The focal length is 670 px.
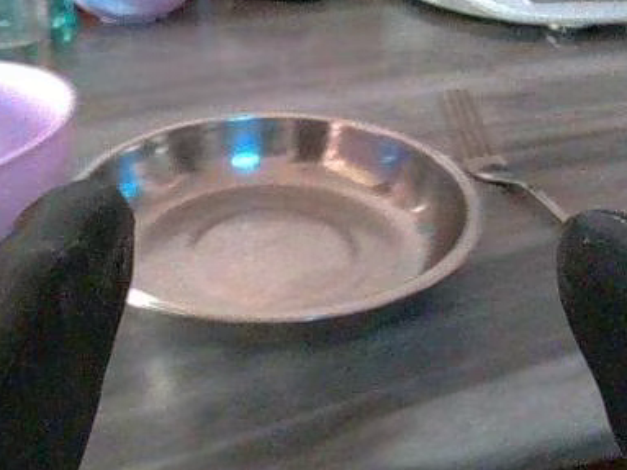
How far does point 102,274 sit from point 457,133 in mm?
318

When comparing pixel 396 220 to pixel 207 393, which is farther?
pixel 396 220

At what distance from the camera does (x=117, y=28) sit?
0.572 meters

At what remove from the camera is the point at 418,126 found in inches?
15.25

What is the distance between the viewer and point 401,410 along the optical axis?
0.666 ft

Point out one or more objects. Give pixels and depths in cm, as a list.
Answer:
- steel plate [275, 216]: 28.5 cm

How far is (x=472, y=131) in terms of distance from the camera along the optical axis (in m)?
0.381

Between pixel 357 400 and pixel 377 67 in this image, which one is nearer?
pixel 357 400

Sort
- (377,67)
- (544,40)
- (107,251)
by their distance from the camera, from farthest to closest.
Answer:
1. (544,40)
2. (377,67)
3. (107,251)

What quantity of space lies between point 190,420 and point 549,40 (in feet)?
1.585

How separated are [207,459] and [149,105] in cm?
27.9

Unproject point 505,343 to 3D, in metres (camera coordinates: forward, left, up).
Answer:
(0.228, -0.064, -0.036)

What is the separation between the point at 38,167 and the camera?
0.205m

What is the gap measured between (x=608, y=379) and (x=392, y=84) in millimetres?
383

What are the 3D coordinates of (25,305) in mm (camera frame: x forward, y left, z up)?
(67, 29, -7)

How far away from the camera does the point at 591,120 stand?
1.319 feet

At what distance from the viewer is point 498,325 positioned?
23.5 centimetres

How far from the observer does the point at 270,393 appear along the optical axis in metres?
0.206
